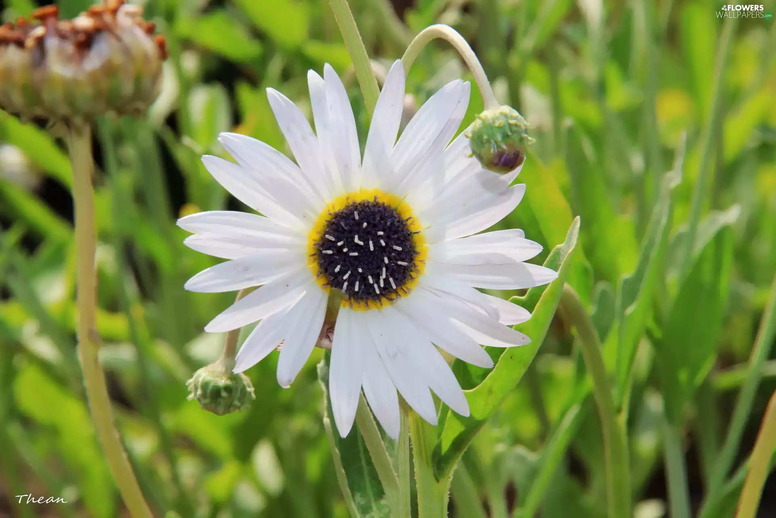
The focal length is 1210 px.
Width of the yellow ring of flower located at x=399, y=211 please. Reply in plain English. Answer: Approximately 2.3 cm.
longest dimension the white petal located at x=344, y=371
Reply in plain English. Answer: It's 2.3 cm long.
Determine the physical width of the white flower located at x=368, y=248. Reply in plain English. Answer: Probably around 6.7 cm.
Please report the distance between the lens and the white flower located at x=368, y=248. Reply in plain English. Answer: About 23.8 cm from the camera.
